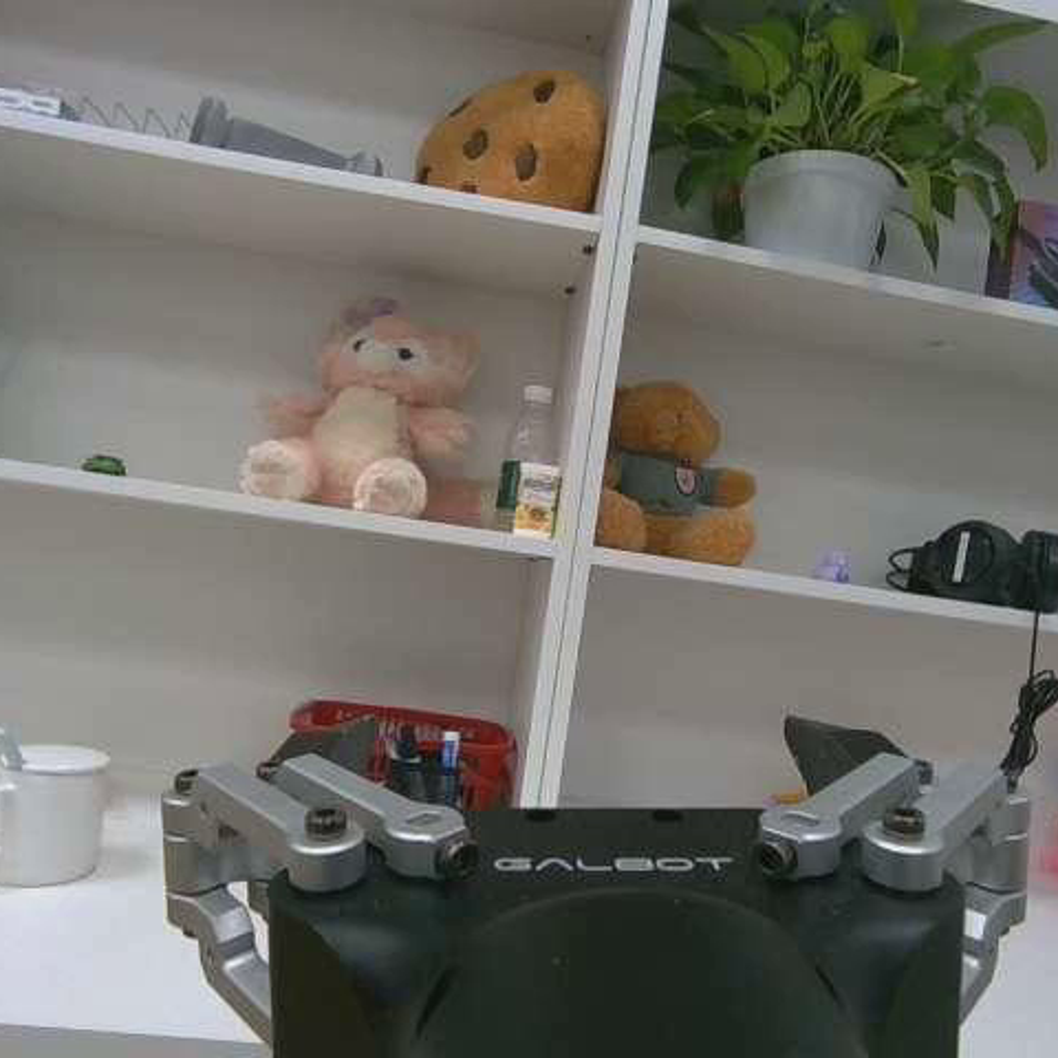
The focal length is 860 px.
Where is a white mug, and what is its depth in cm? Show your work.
Pixel: (31, 812)
Endpoints: (31, 886), (44, 745)
Size in the image = √((44 - 31)² + (886 - 745)²) = 142 px
Actual size ≈ 11.0 cm
Distance from the camera = focal length × actual size / size in the image = 860 × 11.0 / 142 = 66.6 cm
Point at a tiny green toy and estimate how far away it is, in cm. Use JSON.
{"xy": [104, 463], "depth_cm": 89.8}
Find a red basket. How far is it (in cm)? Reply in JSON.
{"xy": [411, 761], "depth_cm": 82.6}
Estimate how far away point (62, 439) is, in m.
1.045
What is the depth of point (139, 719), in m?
1.038
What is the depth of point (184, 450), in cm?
105.9
